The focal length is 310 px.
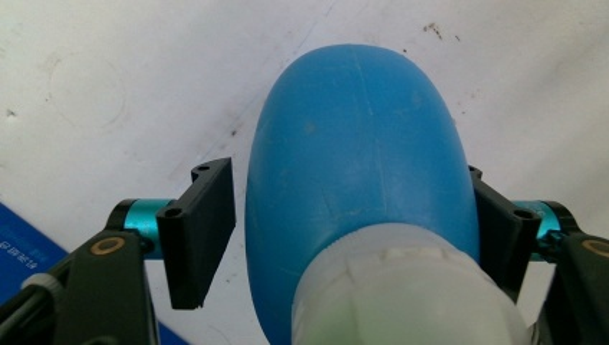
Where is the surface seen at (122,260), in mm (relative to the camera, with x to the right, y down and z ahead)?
(-37, 18, 63)

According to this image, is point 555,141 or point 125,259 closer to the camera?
point 125,259

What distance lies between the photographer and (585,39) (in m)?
0.218

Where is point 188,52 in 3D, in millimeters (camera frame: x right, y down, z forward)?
(-77, -79, 205)

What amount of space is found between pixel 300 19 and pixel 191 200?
0.166m

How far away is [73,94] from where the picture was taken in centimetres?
20.7

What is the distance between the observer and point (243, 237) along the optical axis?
9.33 inches

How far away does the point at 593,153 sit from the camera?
0.775 feet

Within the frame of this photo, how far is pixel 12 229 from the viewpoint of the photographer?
21.9 centimetres

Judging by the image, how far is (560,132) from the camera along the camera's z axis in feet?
0.759

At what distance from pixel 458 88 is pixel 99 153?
257 mm

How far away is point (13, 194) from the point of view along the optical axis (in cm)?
22.0

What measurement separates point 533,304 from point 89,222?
36.1 cm

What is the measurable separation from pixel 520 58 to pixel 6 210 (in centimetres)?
37.9

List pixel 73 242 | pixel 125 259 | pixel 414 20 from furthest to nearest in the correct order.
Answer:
1. pixel 73 242
2. pixel 414 20
3. pixel 125 259

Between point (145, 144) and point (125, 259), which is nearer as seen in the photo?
point (125, 259)

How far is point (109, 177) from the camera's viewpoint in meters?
0.220
